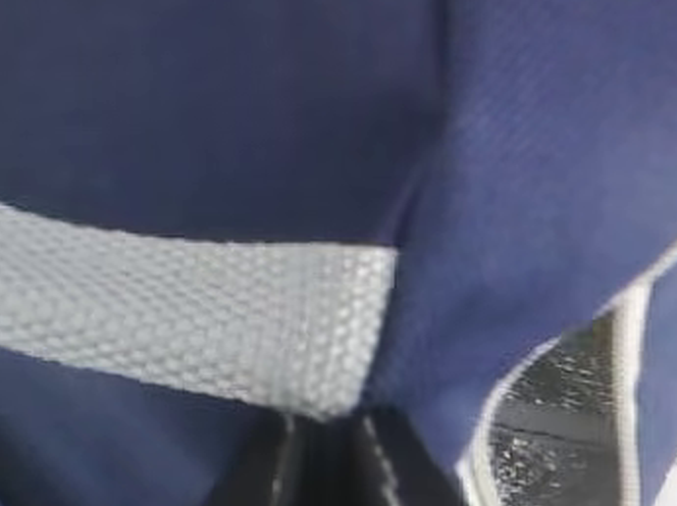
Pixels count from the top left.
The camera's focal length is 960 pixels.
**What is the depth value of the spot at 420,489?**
9.4 cm.

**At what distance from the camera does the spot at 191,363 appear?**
10.2 cm.

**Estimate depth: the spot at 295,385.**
10.2 cm.

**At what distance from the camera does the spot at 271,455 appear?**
10.0 cm.

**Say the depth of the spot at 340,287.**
10.2 cm.

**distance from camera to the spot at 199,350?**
10.2 cm.

